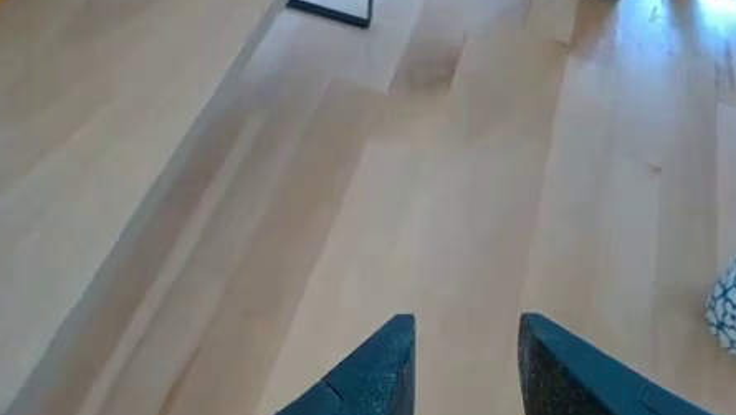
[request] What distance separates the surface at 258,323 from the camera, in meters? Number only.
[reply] 0.345
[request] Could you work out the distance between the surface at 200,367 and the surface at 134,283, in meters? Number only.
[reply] 0.074
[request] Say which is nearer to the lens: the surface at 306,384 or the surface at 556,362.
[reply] surface at 556,362
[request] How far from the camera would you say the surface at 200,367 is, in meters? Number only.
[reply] 0.329
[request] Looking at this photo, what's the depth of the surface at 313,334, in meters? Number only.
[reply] 0.342
